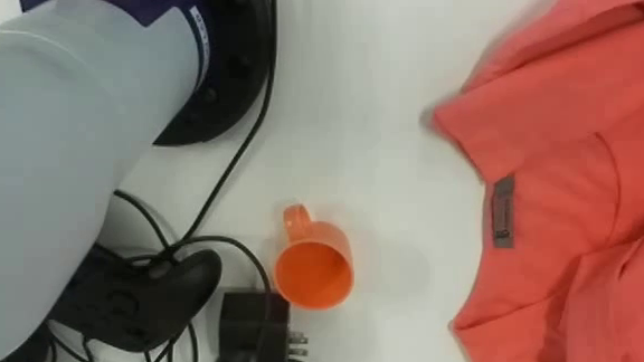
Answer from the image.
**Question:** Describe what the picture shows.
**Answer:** A small orange mug sits on a white surface between a coral-colored collared garment on the right and black cables, a black plug-like adapter and part of a white and black device on the left.

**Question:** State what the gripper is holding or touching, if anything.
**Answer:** Nothing that can be seen.

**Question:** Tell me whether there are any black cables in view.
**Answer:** Yes, there are.

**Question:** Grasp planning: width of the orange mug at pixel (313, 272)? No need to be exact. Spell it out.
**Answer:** Five centimetres

